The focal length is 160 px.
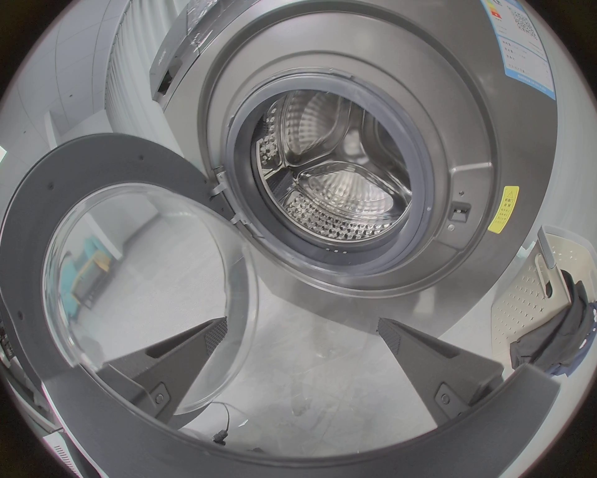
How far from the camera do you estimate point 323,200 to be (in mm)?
509

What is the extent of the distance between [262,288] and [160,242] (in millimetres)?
1759

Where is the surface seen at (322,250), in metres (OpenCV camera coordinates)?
(0.051, 0.024, 0.351)

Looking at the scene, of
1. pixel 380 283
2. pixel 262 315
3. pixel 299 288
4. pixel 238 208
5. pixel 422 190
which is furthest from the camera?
pixel 262 315

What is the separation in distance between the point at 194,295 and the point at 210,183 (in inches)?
31.54

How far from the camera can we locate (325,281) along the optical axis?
1.154ft

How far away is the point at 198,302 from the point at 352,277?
847mm

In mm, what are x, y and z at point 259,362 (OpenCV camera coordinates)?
(-138, 430, 471)

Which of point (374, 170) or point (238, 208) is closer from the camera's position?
point (238, 208)

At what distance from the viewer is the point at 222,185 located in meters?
0.306

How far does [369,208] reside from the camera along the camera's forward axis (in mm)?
453

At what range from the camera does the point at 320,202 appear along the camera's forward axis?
51.6 cm

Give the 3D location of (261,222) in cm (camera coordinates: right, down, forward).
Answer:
(-7.9, -3.4, 33.8)

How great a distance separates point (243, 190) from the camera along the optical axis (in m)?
0.296

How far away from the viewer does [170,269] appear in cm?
109.6

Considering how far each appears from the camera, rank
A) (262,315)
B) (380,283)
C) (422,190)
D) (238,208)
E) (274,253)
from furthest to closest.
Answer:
(262,315) → (274,253) → (238,208) → (380,283) → (422,190)

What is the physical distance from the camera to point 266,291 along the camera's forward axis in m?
0.707

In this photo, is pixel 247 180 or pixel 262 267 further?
pixel 262 267

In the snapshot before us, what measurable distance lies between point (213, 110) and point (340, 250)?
0.341 metres

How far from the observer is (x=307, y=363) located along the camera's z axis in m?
0.435

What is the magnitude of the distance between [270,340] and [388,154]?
0.691m

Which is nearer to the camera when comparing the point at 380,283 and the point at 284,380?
the point at 380,283

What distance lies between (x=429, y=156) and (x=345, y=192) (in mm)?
375
